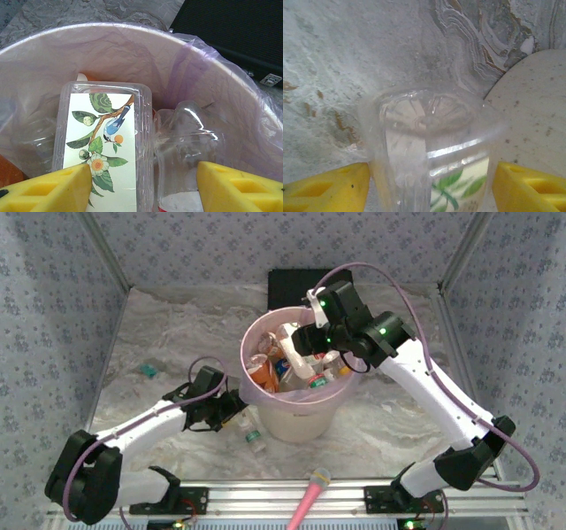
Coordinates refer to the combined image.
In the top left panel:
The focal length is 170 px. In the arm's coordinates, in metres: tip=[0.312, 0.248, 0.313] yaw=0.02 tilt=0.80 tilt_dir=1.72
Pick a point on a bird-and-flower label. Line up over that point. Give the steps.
Bird-and-flower label: at (106, 146)
Going straight down, the gripper lands at: (143, 171)
Gap right in the image ≈ -0.020 m
Gap up in the image ≈ 0.013 m
Image right, in the arm's axes = (cos(yaw), sin(yaw)) = (cos(0.02), sin(0.02)) = (1.000, 0.020)
Image up, in the arm's axes = (-sin(yaw), cos(yaw)) = (-0.020, 1.000)
Move = gap right × image right + gap up × image up = -0.020 × (1.000, 0.020) + 0.013 × (-0.020, 1.000) = (-0.020, 0.013) m
Target = tip + move = (0.312, 0.248) + (-0.020, 0.013) = (0.292, 0.261) m
Length of the move = √((-0.020)² + 0.013²) = 0.024 m
Lined up already (within 0.02 m)? 0.024 ≥ 0.02, so no
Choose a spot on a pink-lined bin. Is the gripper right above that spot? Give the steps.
Pink-lined bin: at (133, 33)
Going straight down, the gripper lands at: (143, 171)
Gap right in the image ≈ -0.006 m
Gap up in the image ≈ 0.094 m
Image right, in the arm's axes = (cos(yaw), sin(yaw)) = (cos(0.02), sin(0.02)) = (1.000, 0.020)
Image up, in the arm's axes = (-sin(yaw), cos(yaw)) = (-0.020, 1.000)
Move = gap right × image right + gap up × image up = -0.006 × (1.000, 0.020) + 0.094 × (-0.020, 1.000) = (-0.008, 0.094) m
Target = tip + move = (0.312, 0.248) + (-0.008, 0.094) = (0.304, 0.342) m
Length of the move = √((-0.008)² + 0.094²) = 0.094 m
Lined up (within 0.02 m)? 0.094 ≥ 0.02, so no
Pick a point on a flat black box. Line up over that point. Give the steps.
Flat black box: at (230, 26)
Going straight down, the gripper lands at: (143, 171)
Gap right in the image ≈ 0.167 m
Gap up in the image ≈ 0.293 m
Image right, in the arm's axes = (cos(yaw), sin(yaw)) = (cos(0.02), sin(0.02)) = (1.000, 0.020)
Image up, in the arm's axes = (-sin(yaw), cos(yaw)) = (-0.020, 1.000)
Move = gap right × image right + gap up × image up = 0.167 × (1.000, 0.020) + 0.293 × (-0.020, 1.000) = (0.161, 0.296) m
Target = tip + move = (0.312, 0.248) + (0.161, 0.296) = (0.473, 0.544) m
Length of the move = √(0.161² + 0.296²) = 0.337 m
Lined up already (within 0.02 m)? 0.337 ≥ 0.02, so no
